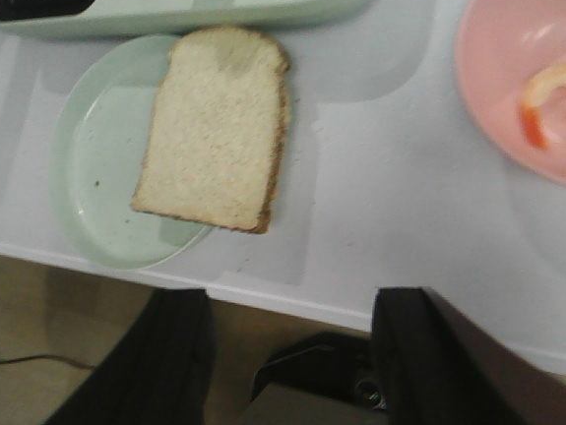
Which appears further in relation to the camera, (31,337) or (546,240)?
(31,337)

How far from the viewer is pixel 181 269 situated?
0.326 metres

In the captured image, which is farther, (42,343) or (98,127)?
(42,343)

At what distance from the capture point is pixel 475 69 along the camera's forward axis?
221mm

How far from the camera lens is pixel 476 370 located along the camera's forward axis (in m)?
0.078

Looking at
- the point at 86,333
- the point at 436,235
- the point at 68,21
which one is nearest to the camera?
the point at 436,235

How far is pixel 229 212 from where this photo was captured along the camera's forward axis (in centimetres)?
28.9

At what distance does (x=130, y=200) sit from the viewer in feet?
1.162

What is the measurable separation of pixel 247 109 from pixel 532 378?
0.804 ft

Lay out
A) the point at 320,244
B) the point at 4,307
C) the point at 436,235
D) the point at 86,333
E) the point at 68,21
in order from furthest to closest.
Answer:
the point at 4,307 > the point at 86,333 > the point at 68,21 > the point at 320,244 > the point at 436,235

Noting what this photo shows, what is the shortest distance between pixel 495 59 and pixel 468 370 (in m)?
0.198

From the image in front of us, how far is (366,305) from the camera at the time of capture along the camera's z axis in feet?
0.884

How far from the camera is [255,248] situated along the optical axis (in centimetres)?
30.5

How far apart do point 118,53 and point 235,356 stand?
2.972ft

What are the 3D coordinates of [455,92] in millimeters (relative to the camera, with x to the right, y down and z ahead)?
(96, -67, 267)

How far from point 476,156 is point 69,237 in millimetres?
288

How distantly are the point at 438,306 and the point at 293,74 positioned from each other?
0.807 feet

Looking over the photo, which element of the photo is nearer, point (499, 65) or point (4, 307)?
point (499, 65)

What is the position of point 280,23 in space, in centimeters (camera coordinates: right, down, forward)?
(-0.2, -12.3, 30.9)

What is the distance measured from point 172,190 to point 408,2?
187 millimetres

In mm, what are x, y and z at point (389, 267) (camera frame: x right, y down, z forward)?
(59, 30, 267)

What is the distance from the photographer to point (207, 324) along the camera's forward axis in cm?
10.5

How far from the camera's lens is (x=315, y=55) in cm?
31.0
